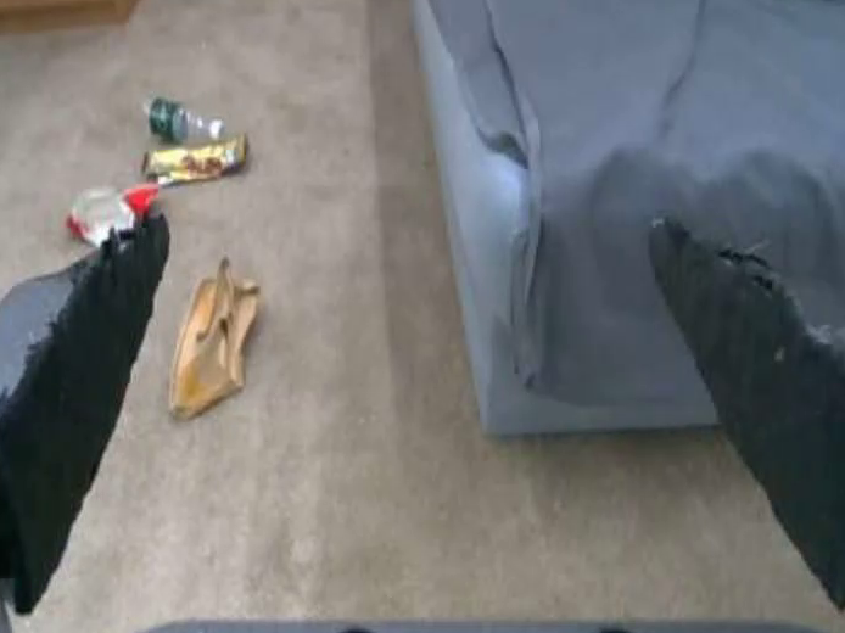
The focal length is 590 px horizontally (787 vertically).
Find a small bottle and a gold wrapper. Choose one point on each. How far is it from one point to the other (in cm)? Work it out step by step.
Small bottle: pixel (174, 123), depth ≈ 120.3 cm
Gold wrapper: pixel (174, 166), depth ≈ 115.2 cm
Gap across the image ≈ 7.2 cm
Depth gap = 120.3 - 115.2 = 5.1 cm
Distance = √(gap across the image² + depth gap²) = √(7.2² + 5.1²) = 8.8 cm
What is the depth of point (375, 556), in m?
0.662
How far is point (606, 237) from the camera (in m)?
0.515
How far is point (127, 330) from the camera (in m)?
0.102
